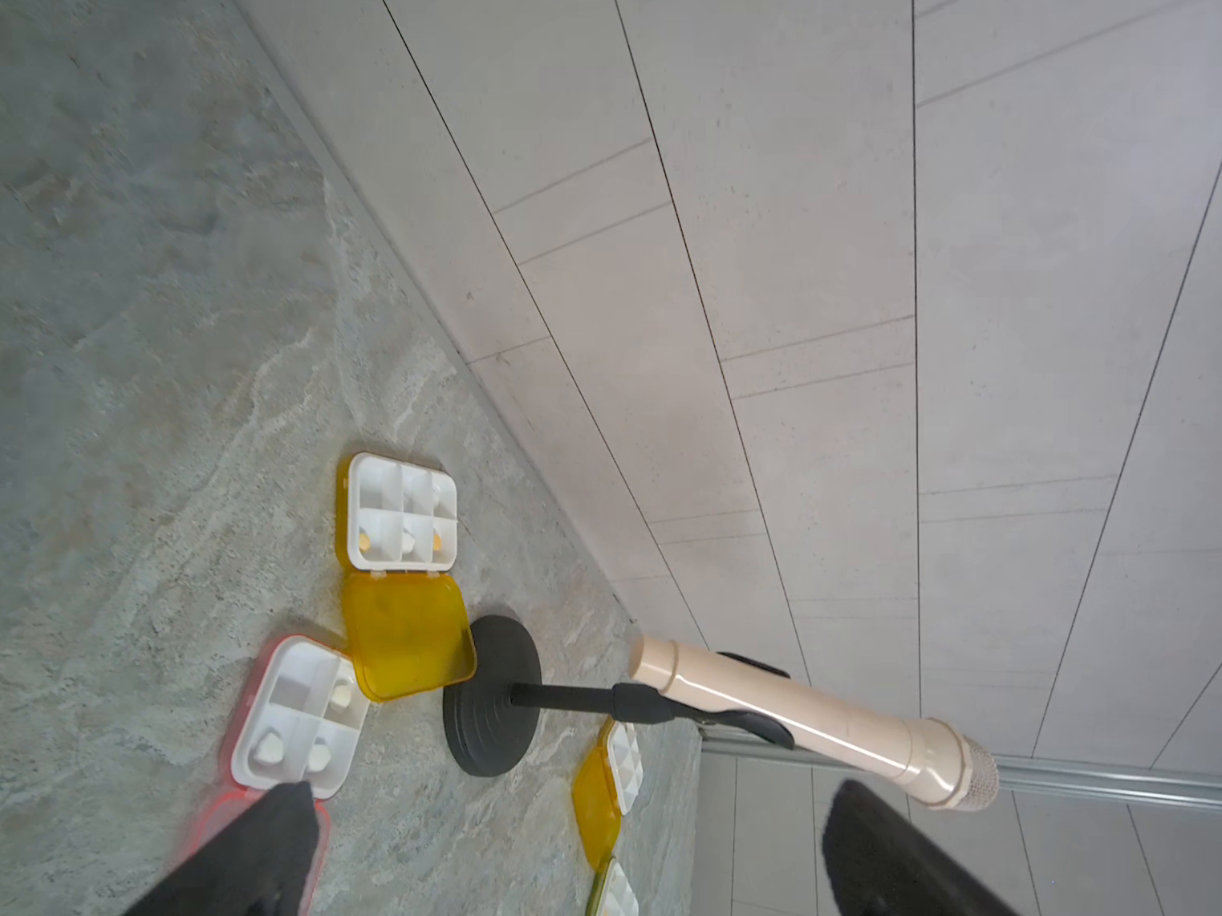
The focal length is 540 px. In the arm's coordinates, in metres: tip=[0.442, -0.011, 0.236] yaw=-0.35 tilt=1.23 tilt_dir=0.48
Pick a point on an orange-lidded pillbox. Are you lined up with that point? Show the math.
Orange-lidded pillbox: pixel (403, 508)
Spot straight below the gripper: (37, 738)
Gap right in the picture ≈ 0.142 m
Gap up in the picture ≈ 0.112 m
Picture right, in the arm's axes = (cos(yaw), sin(yaw)) = (cos(-0.35), sin(-0.35)) = (0.939, -0.343)
Picture up, in the arm's axes = (-sin(yaw), cos(yaw)) = (0.343, 0.939)
Move = gap right × picture right + gap up × picture up = 0.142 × (0.939, -0.343) + 0.112 × (0.343, 0.939) = (0.172, 0.056) m
Target = tip + move = (0.442, -0.011) + (0.172, 0.056) = (0.614, 0.045) m
Distance to move = √(0.172² + 0.056²) = 0.181 m
Lined up (within 0.02 m)? 0.181 ≥ 0.02, so no
